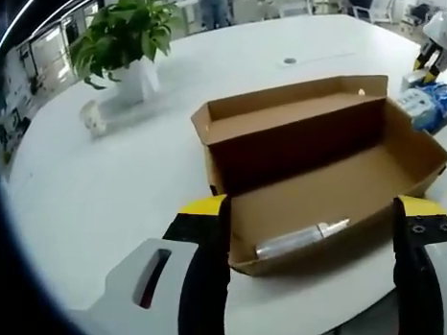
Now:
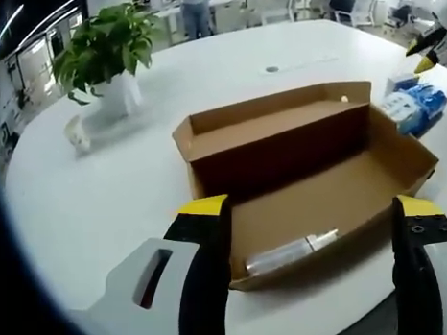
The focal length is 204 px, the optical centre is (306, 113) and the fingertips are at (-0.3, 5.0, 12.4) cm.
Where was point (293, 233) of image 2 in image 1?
[305, 220]
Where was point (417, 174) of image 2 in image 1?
[429, 169]
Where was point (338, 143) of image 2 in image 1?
[353, 135]
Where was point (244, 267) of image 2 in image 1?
[254, 251]
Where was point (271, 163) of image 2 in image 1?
[288, 151]
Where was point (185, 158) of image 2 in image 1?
[203, 141]
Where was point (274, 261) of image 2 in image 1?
[284, 247]
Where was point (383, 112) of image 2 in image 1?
[399, 107]
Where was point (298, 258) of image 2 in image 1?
[308, 245]
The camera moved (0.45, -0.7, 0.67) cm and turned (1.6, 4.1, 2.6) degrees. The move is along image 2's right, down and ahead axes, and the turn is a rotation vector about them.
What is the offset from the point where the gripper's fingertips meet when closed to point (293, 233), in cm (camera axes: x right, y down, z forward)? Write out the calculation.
Same point in image 1: (305, 220)
Lens distortion: too large to triangulate
Depth ≈ 23.3 cm
Right of the camera ≈ -1.7 cm
Down from the camera ≈ 15.8 cm
From the fingertips = (right, down, depth) - fingertips = (-1.7, 15.8, 23.3) - (-0.3, 5.0, 12.4) = (-1.4, 10.8, 10.9) cm
Between the fingers? no
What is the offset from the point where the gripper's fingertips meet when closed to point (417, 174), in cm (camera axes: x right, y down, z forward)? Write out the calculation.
Same point in image 1: (429, 169)
Lens distortion: too large to triangulate
Depth ≈ 26.3 cm
Right of the camera ≈ 16.7 cm
Down from the camera ≈ 9.2 cm
From the fingertips = (right, down, depth) - fingertips = (16.7, 9.2, 26.3) - (-0.3, 5.0, 12.4) = (17.0, 4.2, 13.9) cm
Between the fingers? no
